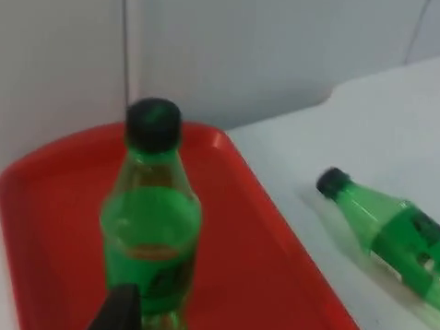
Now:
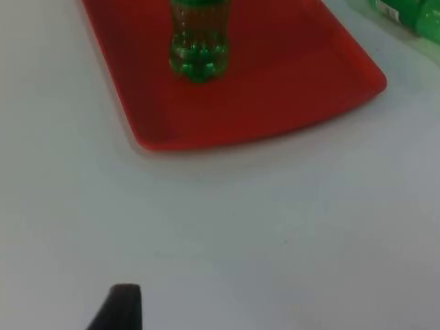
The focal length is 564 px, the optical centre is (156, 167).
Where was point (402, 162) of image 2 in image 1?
out of view
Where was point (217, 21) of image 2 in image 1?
[173, 317]
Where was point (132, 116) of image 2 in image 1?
out of view
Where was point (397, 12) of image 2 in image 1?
[399, 275]
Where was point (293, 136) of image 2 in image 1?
out of view
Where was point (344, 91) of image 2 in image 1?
out of view
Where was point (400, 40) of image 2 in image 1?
[404, 306]
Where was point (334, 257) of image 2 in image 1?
out of view
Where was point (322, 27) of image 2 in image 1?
[306, 283]
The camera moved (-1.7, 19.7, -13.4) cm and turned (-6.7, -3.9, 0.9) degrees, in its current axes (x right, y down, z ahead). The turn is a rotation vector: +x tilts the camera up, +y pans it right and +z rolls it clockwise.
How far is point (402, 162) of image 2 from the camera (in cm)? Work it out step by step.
Same point in image 1: out of view, so can't triangulate
Depth by eye ≈ 51.0 cm
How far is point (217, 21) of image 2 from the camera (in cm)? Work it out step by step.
Same point in image 1: (173, 317)
Lens distortion: small
With the camera's turn undone = (173, 317) rotated by (6.7, 3.9, -0.9) degrees = (213, 248)
Parallax in y = 248 - 21 = 227 px
Pixels from centre = 248 - 167 = 81 px
Depth = (focal length * move down - pixels from centre * move ahead) / parallax = (564 * 19.7 - 81 * (-13.4)) / 227 = (11110.8 - (-1085.4)) / 227 = 12196.2 / 227 = 53.7 cm
